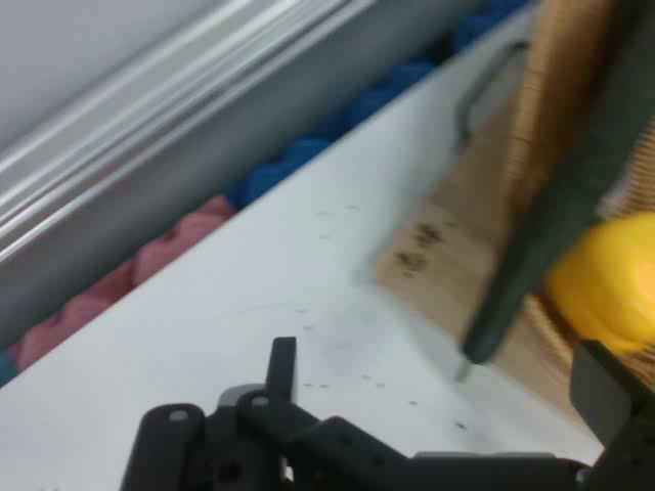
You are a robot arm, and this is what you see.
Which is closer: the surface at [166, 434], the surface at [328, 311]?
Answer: The surface at [166, 434]
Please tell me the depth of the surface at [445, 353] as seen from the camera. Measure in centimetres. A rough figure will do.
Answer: 41 centimeters
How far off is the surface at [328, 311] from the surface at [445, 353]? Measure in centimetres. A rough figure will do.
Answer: 8 centimeters
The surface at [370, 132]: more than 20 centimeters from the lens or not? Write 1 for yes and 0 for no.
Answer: 1
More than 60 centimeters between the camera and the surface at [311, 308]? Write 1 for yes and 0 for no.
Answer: 0
